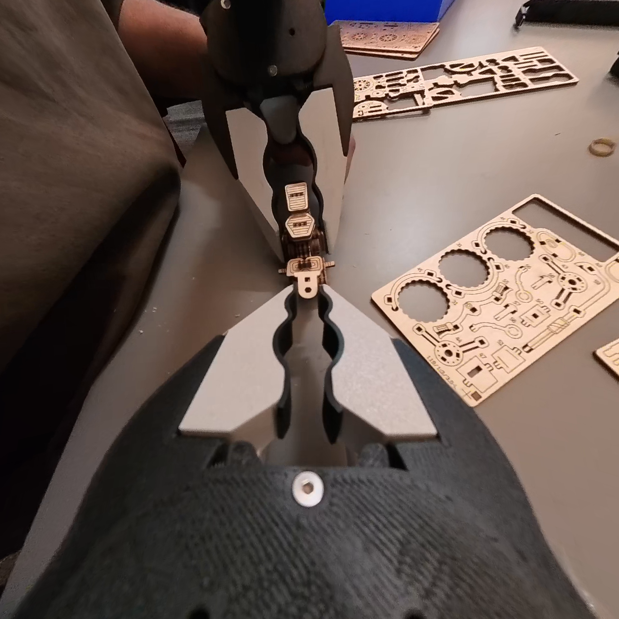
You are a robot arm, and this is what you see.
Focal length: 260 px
Query: Does the surface at (x=611, y=150) fall at a range of less than 10 centimeters from the camera?
Result: no
Query: Next: the surface at (x=562, y=309) or the surface at (x=602, y=11), which is closer to the camera?
Result: the surface at (x=562, y=309)
Query: How do the surface at (x=222, y=262) and the surface at (x=542, y=117) compare, which is closer to the camera?
Result: the surface at (x=222, y=262)
Query: Tell me how far into the scene the surface at (x=11, y=265) sits, measured from the camera. (Unit: centimetres)
Result: approx. 13.2 centimeters
